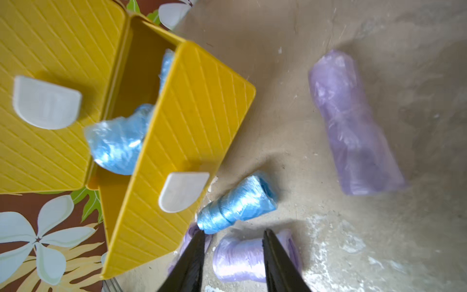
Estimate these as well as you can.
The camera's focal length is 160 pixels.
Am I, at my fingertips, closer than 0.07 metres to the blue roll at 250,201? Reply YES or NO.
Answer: NO
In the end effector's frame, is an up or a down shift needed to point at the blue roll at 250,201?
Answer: down
